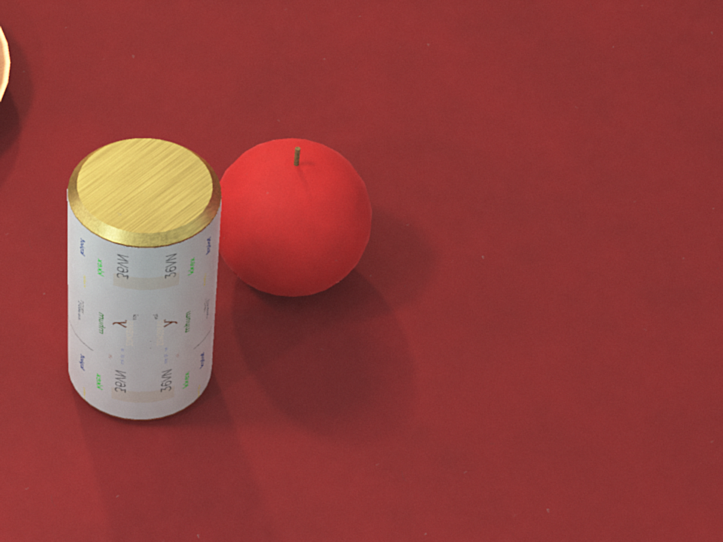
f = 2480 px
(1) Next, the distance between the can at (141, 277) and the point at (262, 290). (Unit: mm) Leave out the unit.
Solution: 126
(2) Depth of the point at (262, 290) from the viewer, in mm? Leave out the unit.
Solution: 1175
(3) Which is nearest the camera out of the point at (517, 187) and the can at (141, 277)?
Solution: can at (141, 277)
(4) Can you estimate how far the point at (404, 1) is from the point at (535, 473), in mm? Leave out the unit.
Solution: 330
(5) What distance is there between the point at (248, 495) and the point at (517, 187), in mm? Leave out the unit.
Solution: 245
